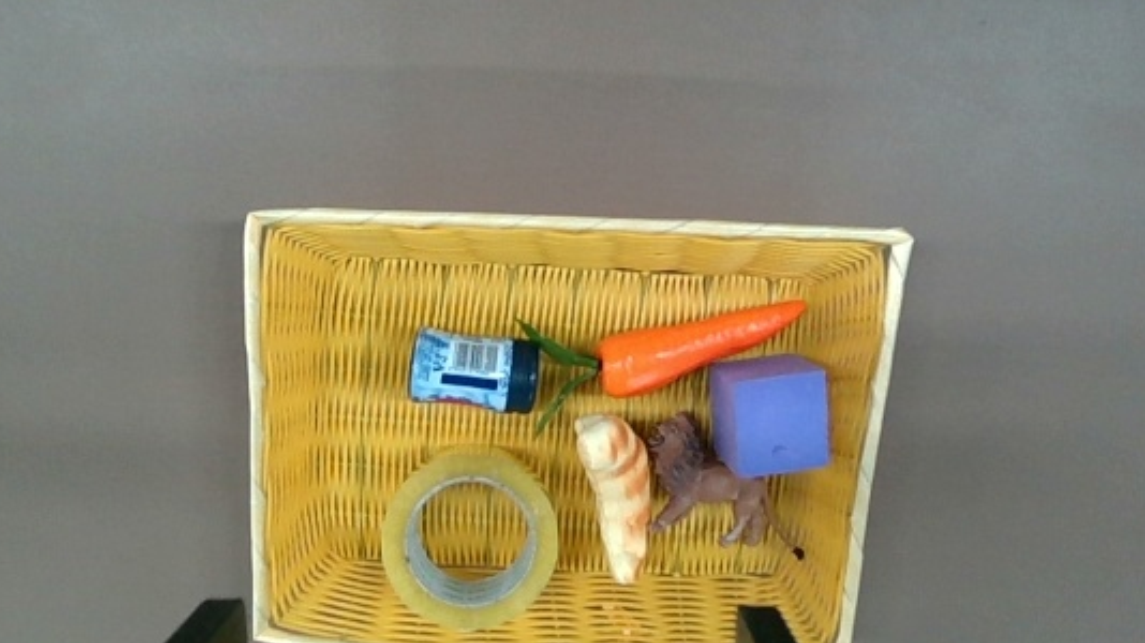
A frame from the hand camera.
> After spinning the image a half circle, would the yellow basket located at (341, 286) lie right or left of centre?
right
> If someone subtracted the length of the tape from the length of the yellow basket located at (341, 286) and got a positive number, did they make an error?
no
